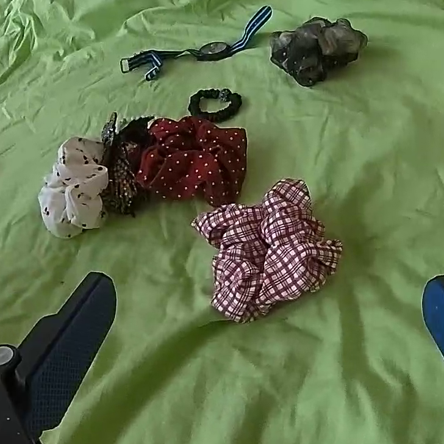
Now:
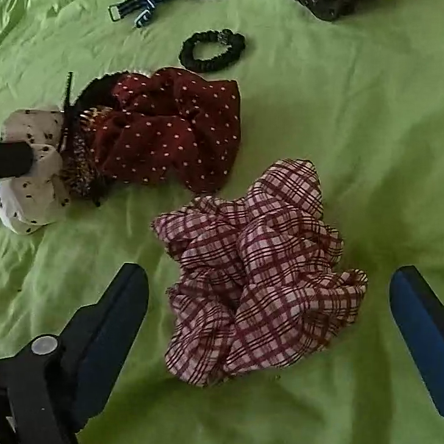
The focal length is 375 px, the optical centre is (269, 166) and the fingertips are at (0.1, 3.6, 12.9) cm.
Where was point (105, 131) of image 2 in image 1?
[152, 158]
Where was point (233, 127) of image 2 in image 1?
[241, 162]
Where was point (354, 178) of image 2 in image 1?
[328, 195]
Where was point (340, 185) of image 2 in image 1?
[319, 199]
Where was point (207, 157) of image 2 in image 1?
[225, 181]
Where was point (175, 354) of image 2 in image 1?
[222, 296]
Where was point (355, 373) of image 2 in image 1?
[338, 307]
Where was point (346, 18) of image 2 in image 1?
[320, 84]
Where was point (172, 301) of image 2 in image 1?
[217, 265]
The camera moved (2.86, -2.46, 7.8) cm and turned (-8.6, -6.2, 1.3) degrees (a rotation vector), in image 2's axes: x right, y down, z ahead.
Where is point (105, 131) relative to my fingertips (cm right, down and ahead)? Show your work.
Match in image 1: (152, 158)
Lens distortion: too large to triangulate
Depth by eye ≈ 18.0 cm
Right of the camera ≈ -8.5 cm
Down from the camera ≈ -1.8 cm
From the fingertips = (right, down, depth) - fingertips = (-8.5, -1.8, 18.0) - (0.1, 3.6, 12.9) = (-8.6, -5.4, 5.1) cm
Would the fingertips close on that exact spot? no
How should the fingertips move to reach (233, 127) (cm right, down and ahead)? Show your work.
Match in image 1: (241, 162)
Lens distortion: small
Corrected for the turn = (241, 162) rotated by (8.6, 6.2, -1.3) degrees = (281, 105)
Disparity in x = 281 - 233 = 48 px
Pixels from centre = 281 - 269 = 12 px
Depth = (focal length * move right - pixels from centre * move ahead) / disparity = (375 * 2.86 - 12 * 7.8) / 48 = (1072.5 - 93.6) / 48 = 978.9 / 48 = 20.4 cm
Right of the camera = (x - centre x) * depth / focal length = (233 - 269) * 20.4 / 375 = -2.0 cm
Down from the camera = (y - centre y) * depth / focal length = (127 - 166) * 20.4 / 375 = -2.1 cm
From the fingertips = (right, down, depth) - fingertips = (-2.0, -2.1, 20.4) - (0.1, 3.6, 12.9) = (-2.1, -5.7, 7.5) cm
Would the fingertips close on that exact spot? no
